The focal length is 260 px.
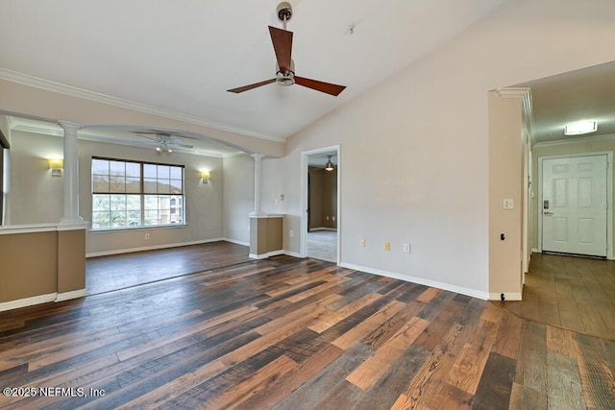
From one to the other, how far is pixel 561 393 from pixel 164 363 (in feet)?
8.62

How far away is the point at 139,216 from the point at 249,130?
3.54 metres

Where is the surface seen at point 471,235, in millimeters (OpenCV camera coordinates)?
(2043, 384, 3248)

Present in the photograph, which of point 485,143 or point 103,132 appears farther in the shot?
point 103,132

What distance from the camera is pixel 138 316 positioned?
8.68 ft

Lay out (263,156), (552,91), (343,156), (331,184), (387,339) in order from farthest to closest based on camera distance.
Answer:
(331,184)
(263,156)
(343,156)
(552,91)
(387,339)

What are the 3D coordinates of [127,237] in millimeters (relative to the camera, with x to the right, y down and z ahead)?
(-4005, 726, 5789)

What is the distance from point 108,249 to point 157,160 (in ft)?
7.33

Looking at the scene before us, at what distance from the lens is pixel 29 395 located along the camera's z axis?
62.3 inches

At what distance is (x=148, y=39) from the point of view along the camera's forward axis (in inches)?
103

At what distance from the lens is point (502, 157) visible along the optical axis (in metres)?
3.08

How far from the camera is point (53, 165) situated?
16.1 feet

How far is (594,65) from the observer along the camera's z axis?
2533 millimetres

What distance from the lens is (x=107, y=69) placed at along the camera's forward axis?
2.86 meters

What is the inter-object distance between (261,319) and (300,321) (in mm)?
385

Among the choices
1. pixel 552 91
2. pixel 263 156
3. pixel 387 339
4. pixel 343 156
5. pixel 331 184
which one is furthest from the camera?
pixel 331 184

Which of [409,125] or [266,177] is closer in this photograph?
[409,125]

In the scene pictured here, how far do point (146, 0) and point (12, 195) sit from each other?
4634mm

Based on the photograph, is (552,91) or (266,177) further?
(266,177)

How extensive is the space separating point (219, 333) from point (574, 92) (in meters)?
4.77

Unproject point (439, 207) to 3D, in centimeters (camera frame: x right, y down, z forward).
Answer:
(177, 4, 348)

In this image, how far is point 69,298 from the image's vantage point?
10.2 ft

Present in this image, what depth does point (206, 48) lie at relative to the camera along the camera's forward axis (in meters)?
2.86
